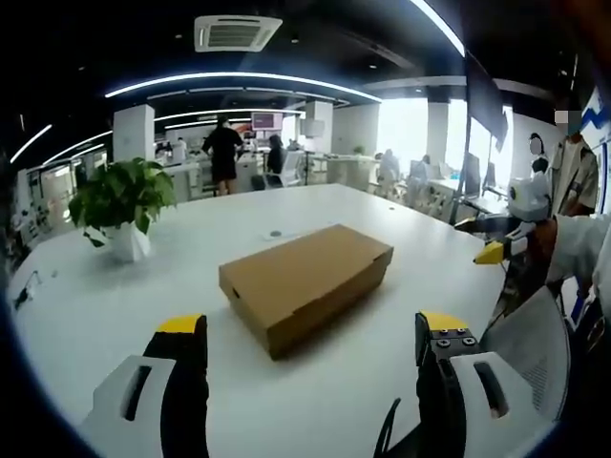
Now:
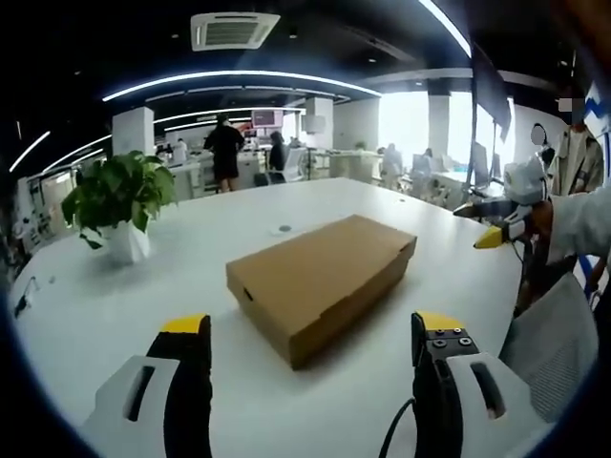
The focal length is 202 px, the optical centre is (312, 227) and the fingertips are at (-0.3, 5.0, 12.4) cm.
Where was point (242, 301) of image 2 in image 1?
[232, 299]
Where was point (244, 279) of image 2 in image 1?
[234, 280]
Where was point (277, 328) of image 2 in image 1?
[259, 323]
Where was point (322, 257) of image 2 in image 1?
[303, 262]
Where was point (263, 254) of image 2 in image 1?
[253, 258]
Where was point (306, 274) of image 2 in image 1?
[288, 277]
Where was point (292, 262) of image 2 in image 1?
[277, 267]
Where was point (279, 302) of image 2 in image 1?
[262, 301]
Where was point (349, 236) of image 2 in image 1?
[331, 244]
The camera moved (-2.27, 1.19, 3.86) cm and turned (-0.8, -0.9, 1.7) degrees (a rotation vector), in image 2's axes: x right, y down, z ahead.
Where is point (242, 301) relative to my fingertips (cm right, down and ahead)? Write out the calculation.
Match in image 1: (232, 299)
Lens distortion: small
With the camera's turn undone = (232, 299) rotated by (0.8, 0.9, -1.7) degrees = (238, 298)
Shift in x = 238 - 242 = -4 px, too small to triangulate
Depth by eye ≈ 25.5 cm
Right of the camera ≈ -9.7 cm
Down from the camera ≈ 10.2 cm
From the fingertips = (right, down, depth) - fingertips = (-9.7, 10.2, 25.5) - (-0.3, 5.0, 12.4) = (-9.4, 5.2, 13.1) cm
If I closed now, would that point be between the fingertips? no
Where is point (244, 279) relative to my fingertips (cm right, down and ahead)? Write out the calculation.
Match in image 1: (234, 280)
Lens distortion: small
With the camera's turn undone = (234, 280) rotated by (0.8, 0.9, -1.7) degrees = (239, 279)
Shift in x = 239 - 244 = -5 px, too small to triangulate
Depth by eye ≈ 23.9 cm
Right of the camera ≈ -8.6 cm
Down from the camera ≈ 6.5 cm
From the fingertips = (right, down, depth) - fingertips = (-8.6, 6.5, 23.9) - (-0.3, 5.0, 12.4) = (-8.3, 1.5, 11.5) cm
If I closed now, would that point be between the fingertips? no
